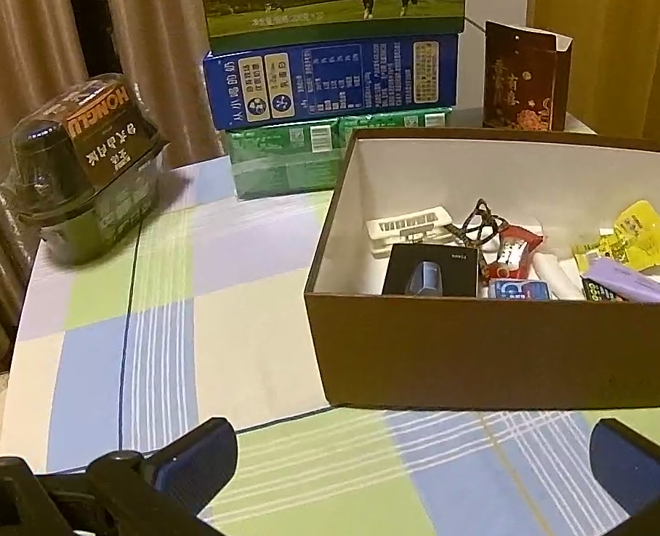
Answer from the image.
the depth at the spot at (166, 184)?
75.3 cm.

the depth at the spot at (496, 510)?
34.5 cm.

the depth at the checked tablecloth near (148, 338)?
52.2 cm.

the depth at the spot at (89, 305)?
57.1 cm.

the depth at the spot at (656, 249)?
48.7 cm.

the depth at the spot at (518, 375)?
37.8 cm.

